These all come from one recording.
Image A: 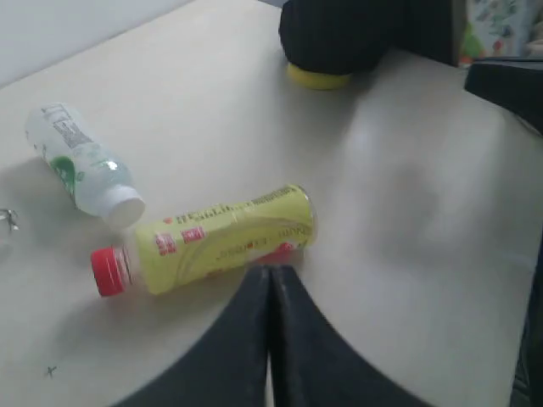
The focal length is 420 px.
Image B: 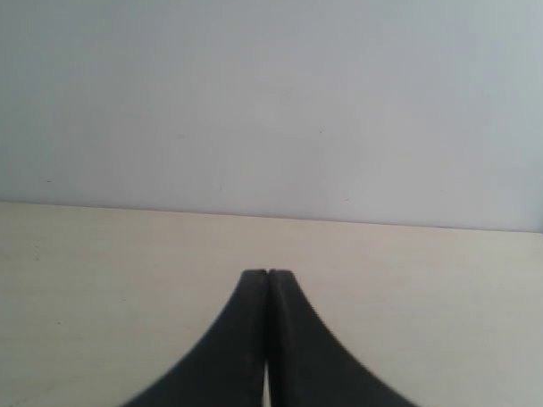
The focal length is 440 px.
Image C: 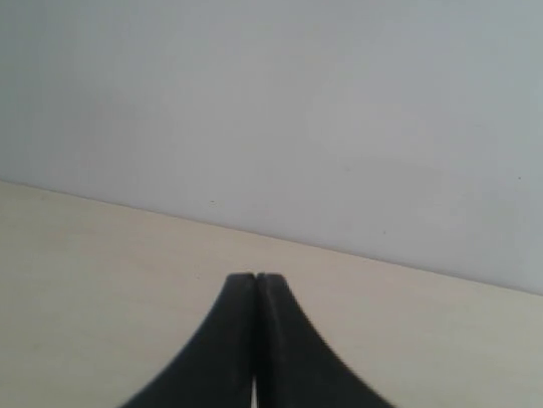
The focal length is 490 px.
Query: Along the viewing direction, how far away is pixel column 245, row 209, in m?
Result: 0.729
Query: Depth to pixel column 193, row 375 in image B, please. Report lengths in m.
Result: 0.070
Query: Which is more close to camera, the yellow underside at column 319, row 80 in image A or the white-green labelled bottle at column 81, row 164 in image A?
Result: white-green labelled bottle
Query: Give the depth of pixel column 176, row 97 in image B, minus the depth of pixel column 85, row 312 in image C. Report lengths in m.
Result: 0.160
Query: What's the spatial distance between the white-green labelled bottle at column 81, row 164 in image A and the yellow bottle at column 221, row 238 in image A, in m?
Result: 0.163
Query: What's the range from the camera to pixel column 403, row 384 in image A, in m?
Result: 0.335
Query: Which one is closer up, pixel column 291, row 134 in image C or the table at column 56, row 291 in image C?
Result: table at column 56, row 291 in image C
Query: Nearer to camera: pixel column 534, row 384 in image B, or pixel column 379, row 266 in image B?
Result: pixel column 534, row 384 in image B
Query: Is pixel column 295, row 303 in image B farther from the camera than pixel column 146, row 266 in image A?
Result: no
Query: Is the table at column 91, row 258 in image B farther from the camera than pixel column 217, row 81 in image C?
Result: no
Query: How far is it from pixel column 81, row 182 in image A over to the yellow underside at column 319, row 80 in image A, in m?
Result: 0.372
